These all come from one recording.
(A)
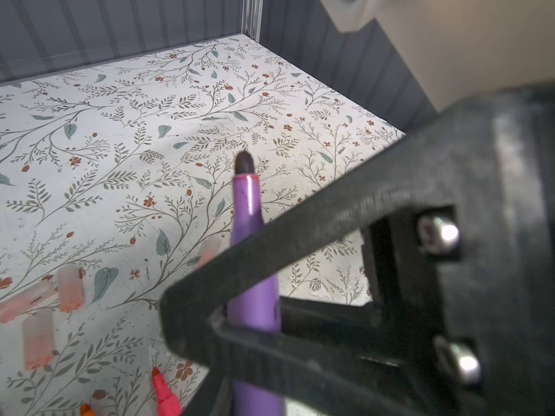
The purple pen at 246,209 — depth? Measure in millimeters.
Roughly 82 millimetres.
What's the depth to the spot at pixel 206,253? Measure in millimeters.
The spot at pixel 206,253 sits about 271 millimetres away.
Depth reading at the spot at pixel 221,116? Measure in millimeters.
About 417 millimetres.
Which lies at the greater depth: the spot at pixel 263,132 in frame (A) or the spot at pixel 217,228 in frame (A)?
The spot at pixel 263,132 in frame (A) sits farther back.
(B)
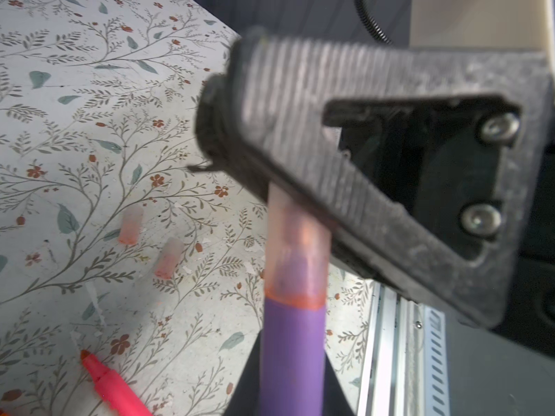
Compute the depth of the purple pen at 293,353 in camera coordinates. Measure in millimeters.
The depth is 57 millimetres.
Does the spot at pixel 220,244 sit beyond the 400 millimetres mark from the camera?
no
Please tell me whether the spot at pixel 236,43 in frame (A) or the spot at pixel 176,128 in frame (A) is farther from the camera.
The farther one is the spot at pixel 236,43 in frame (A).
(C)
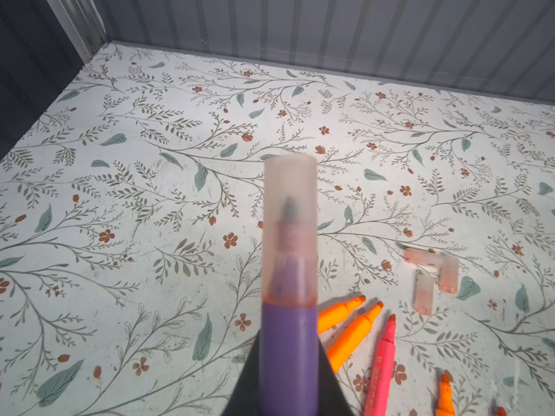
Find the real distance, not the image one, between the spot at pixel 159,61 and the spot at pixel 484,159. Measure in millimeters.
My estimate is 554 millimetres.
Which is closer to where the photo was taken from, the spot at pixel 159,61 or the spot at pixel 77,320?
Going with the spot at pixel 77,320.
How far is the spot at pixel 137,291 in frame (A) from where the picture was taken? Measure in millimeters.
Close to 236 millimetres.
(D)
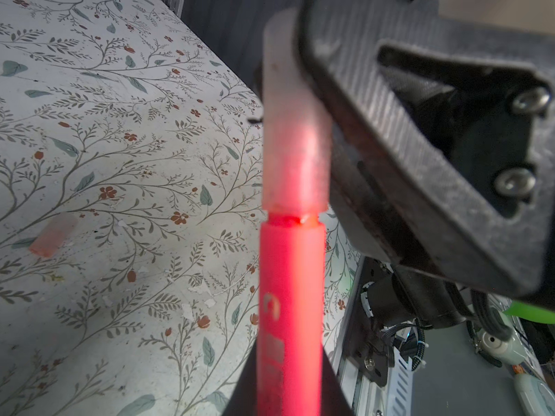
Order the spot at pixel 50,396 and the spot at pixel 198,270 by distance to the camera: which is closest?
Closer: the spot at pixel 50,396
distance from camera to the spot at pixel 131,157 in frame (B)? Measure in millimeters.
287 millimetres, roughly.
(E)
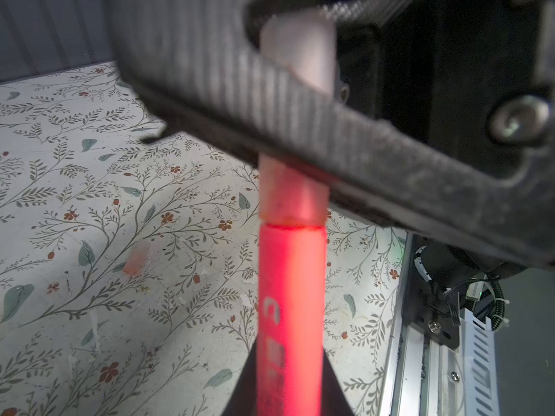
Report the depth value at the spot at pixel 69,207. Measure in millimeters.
I'd estimate 298 millimetres.
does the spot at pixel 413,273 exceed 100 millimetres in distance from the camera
yes
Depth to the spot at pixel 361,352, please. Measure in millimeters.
I'd say 262 millimetres.
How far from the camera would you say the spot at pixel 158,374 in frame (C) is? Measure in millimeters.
The depth is 196 millimetres.
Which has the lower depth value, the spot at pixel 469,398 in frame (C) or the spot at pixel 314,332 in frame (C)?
Pretty sure it's the spot at pixel 314,332 in frame (C).
